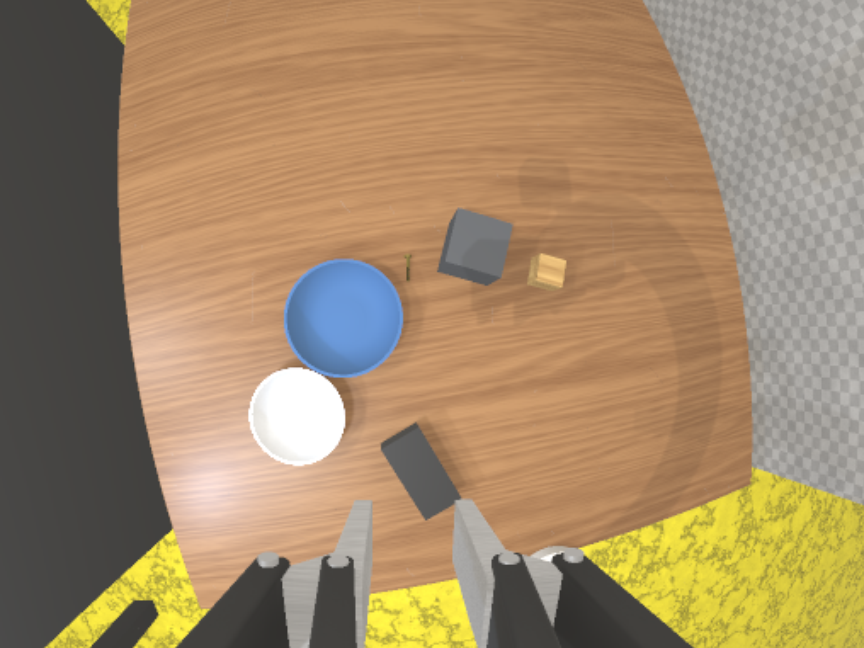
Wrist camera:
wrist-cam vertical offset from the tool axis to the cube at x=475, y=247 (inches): up 5.8
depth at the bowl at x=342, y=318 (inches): 16.7
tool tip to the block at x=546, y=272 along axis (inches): 11.0
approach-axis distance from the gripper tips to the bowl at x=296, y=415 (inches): 11.6
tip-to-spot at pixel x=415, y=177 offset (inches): right 0.7, up 9.2 and forward 12.0
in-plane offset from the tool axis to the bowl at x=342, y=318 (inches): left 2.1 and up 3.3
